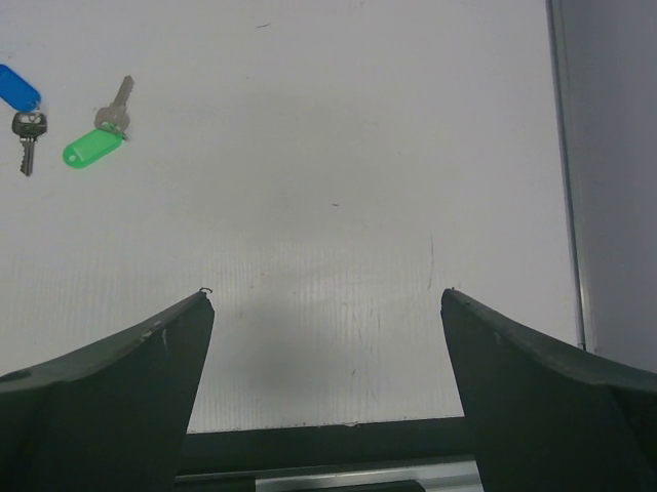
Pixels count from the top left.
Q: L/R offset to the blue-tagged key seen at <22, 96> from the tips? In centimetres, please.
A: left by 24.2
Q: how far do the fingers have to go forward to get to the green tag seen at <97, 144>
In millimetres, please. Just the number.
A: 188
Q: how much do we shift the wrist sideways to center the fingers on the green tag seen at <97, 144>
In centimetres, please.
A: left by 18.6
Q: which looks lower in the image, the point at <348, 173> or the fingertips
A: the fingertips
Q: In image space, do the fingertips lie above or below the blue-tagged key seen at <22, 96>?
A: below
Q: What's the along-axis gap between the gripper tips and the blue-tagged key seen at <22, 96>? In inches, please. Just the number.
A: 8.4
